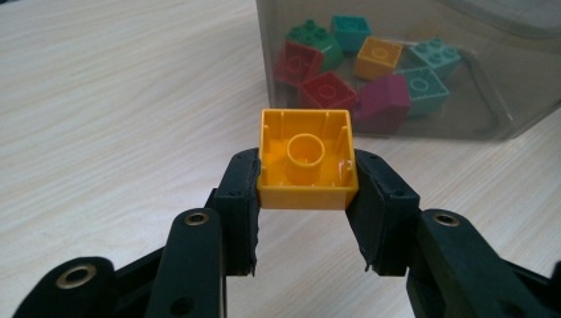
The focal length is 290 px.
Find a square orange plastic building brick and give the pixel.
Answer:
(307, 159)

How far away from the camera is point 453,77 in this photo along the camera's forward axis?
16.4 centimetres

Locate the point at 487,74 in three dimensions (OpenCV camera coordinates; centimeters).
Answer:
(11.6, -4.7, 16.0)

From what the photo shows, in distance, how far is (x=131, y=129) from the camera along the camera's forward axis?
225 millimetres

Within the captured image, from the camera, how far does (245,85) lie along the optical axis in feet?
0.839

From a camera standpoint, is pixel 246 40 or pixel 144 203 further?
pixel 246 40

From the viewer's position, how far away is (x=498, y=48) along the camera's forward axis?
0.144m

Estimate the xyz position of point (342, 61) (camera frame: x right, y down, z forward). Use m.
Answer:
(0.035, -0.055, 0.161)

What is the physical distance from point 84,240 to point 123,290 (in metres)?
0.143

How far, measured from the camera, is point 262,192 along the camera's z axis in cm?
9.4

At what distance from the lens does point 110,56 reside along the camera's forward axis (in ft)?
0.911

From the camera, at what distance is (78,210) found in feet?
0.609

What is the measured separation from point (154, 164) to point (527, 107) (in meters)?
0.253

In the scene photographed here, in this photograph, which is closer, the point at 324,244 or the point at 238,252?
the point at 238,252

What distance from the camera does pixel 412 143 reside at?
0.729 ft

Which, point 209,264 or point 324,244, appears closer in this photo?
point 209,264

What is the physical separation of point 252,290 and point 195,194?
7.3cm

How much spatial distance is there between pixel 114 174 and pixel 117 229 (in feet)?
0.143
